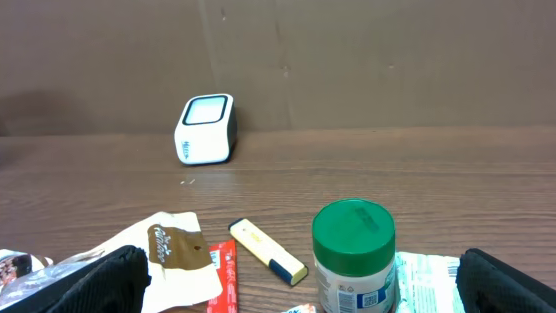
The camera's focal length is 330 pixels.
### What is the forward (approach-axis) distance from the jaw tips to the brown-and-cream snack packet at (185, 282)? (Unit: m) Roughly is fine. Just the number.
0.15

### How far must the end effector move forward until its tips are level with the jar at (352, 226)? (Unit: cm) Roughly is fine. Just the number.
13

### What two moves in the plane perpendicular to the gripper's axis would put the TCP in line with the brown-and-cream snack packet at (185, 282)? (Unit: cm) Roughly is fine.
left by 11, down by 17

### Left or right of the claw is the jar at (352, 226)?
right

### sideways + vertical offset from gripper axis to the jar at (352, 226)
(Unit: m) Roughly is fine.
right by 0.04, down by 0.09

